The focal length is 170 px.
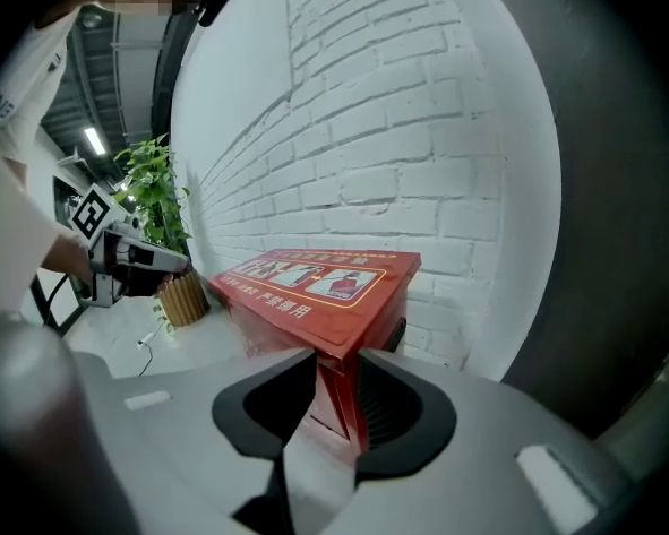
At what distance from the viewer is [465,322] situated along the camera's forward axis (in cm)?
25.6

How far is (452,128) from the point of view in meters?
0.176

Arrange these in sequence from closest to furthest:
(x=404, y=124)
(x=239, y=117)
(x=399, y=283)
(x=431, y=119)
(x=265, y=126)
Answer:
(x=399, y=283), (x=431, y=119), (x=404, y=124), (x=265, y=126), (x=239, y=117)

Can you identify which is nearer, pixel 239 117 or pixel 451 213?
pixel 451 213

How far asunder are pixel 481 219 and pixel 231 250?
3.337ft

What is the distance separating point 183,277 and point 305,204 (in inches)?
55.23

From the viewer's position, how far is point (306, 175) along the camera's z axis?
0.373 m

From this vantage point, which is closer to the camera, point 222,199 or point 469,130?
point 469,130

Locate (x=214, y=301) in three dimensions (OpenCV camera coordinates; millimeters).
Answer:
(-1224, 349, 1528)

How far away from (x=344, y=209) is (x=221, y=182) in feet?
2.399

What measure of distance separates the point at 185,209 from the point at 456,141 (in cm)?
240.8

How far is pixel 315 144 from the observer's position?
12.85 inches

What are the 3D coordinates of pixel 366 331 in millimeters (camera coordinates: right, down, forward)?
(23, 47, 118)

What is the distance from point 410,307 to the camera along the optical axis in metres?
0.320

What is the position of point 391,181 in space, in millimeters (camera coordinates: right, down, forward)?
(96, -146, 265)

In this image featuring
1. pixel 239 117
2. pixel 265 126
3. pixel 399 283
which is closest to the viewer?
pixel 399 283

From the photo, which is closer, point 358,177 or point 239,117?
point 358,177

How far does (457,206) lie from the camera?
21.5 centimetres

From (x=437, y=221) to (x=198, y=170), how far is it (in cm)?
140.9

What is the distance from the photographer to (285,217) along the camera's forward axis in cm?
46.8

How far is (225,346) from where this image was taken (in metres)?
0.954

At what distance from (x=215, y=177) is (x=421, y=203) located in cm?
96.4

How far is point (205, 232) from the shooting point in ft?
3.795
